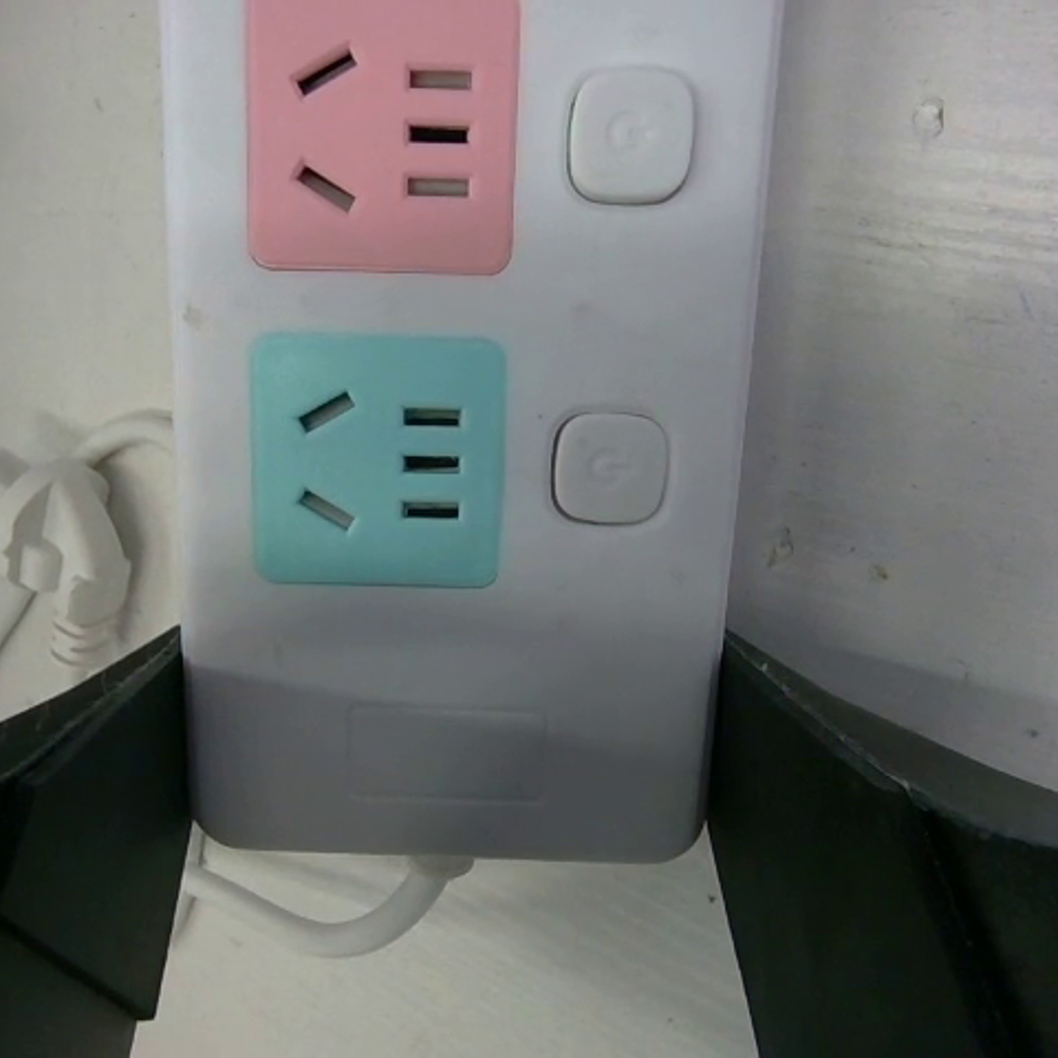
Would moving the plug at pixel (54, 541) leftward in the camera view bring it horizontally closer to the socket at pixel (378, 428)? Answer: no
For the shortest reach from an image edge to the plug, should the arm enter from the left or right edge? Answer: left
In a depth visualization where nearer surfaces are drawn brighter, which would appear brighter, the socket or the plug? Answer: the socket
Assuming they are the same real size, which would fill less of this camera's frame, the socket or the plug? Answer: the plug
